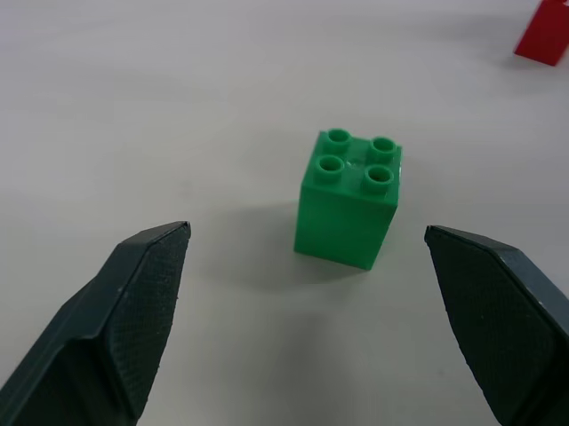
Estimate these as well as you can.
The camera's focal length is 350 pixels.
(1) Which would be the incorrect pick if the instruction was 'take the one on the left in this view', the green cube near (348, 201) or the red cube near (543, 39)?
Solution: the red cube
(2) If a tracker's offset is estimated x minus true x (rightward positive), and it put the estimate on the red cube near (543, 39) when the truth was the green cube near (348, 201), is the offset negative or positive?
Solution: positive
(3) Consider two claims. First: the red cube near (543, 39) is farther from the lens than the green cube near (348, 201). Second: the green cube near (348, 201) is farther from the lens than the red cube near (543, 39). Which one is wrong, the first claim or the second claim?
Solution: the second claim
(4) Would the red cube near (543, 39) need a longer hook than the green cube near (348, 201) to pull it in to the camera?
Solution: yes
